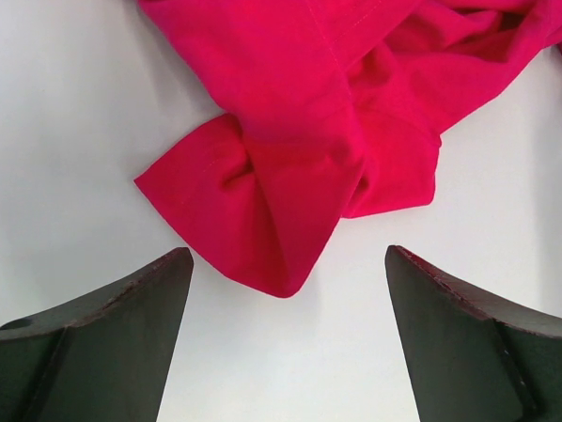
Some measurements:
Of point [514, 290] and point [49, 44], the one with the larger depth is point [514, 290].
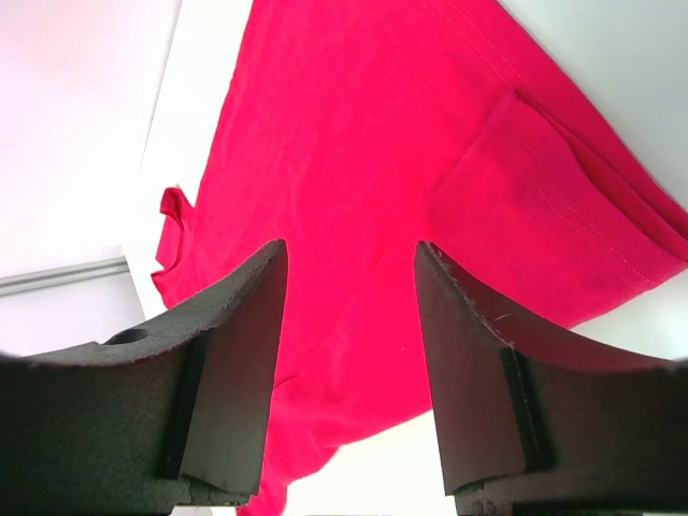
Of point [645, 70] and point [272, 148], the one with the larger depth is point [272, 148].
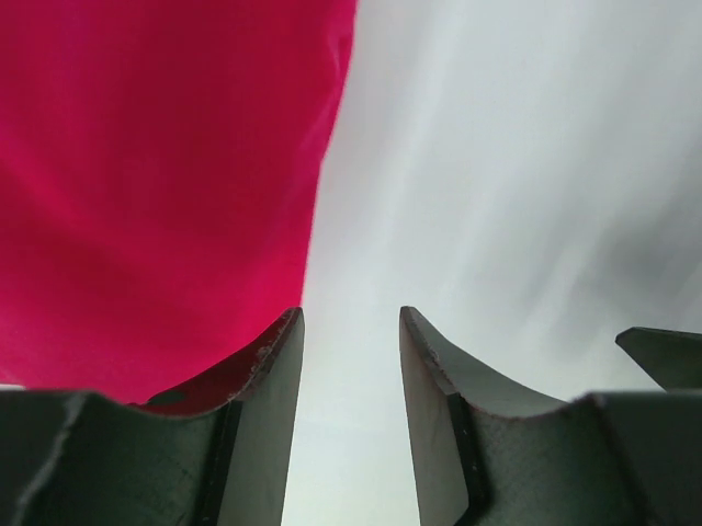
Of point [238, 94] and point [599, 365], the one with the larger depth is point [599, 365].
